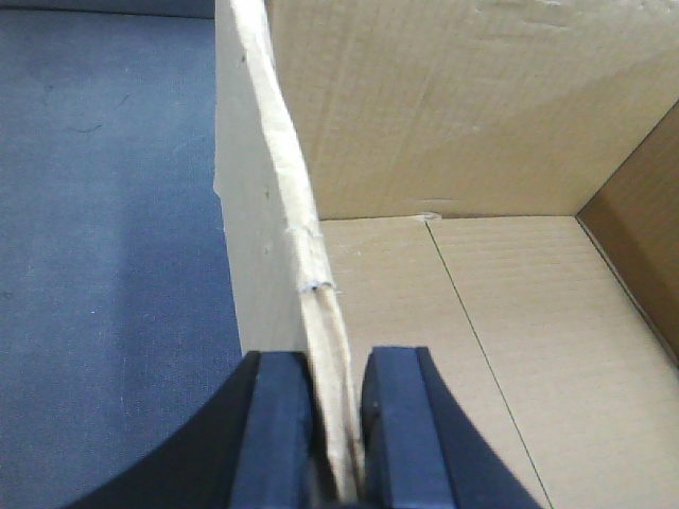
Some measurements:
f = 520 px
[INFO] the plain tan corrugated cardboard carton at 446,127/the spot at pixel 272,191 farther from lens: plain tan corrugated cardboard carton at 446,127
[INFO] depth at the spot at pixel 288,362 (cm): 9.6
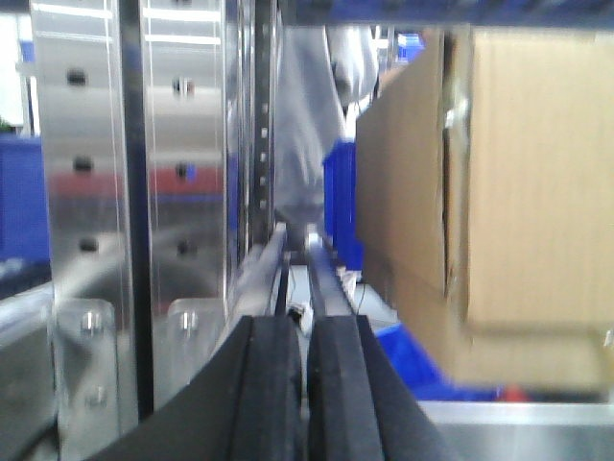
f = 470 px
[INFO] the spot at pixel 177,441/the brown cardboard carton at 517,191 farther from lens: brown cardboard carton at 517,191
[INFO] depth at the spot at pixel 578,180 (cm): 24.8
